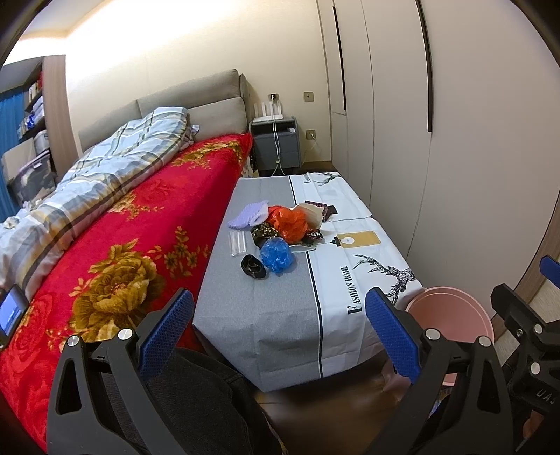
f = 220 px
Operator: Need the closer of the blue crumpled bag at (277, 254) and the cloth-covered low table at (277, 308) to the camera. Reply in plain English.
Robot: In this photo, of the blue crumpled bag at (277, 254) and the cloth-covered low table at (277, 308), the one closer to the camera is the cloth-covered low table.
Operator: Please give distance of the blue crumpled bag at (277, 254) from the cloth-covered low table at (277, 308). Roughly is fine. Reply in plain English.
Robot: The 3D distance between the blue crumpled bag at (277, 254) and the cloth-covered low table at (277, 308) comes to 12 centimetres.
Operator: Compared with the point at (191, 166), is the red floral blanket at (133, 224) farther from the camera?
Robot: no
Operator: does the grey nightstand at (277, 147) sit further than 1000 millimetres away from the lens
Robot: yes
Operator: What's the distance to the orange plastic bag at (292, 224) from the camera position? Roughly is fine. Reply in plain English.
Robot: Looking through the camera, the orange plastic bag at (292, 224) is about 49 centimetres away.
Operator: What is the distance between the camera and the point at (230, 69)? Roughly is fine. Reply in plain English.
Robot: From where the picture was taken, the point at (230, 69) is about 139 centimetres away.
